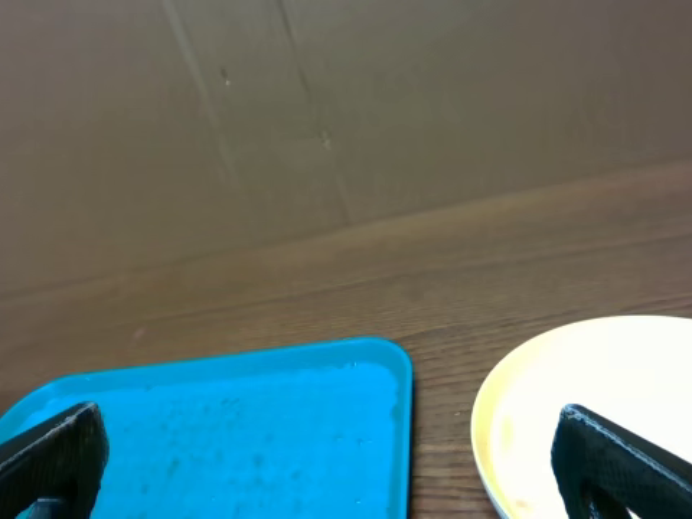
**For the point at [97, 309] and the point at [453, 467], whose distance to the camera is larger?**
The point at [97, 309].

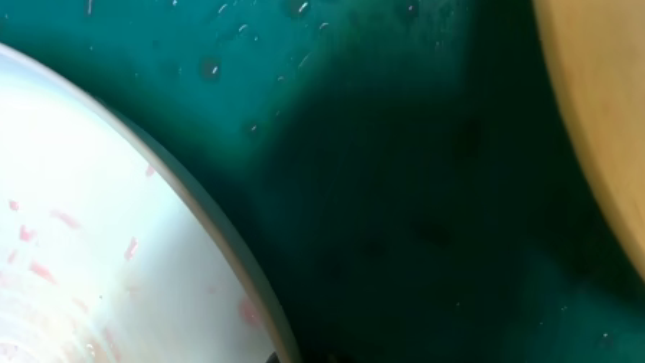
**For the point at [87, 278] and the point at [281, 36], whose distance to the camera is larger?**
The point at [87, 278].

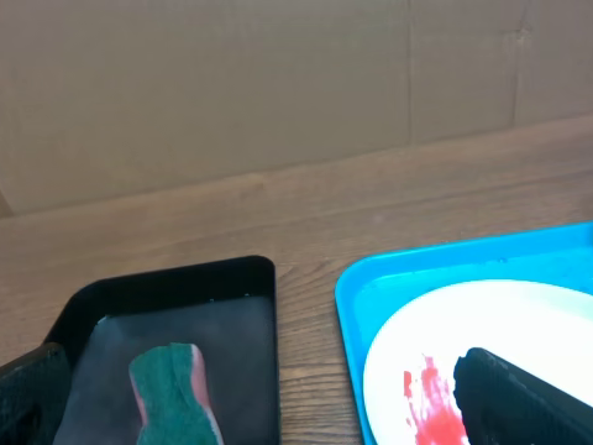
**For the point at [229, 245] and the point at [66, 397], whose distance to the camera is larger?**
The point at [229, 245].

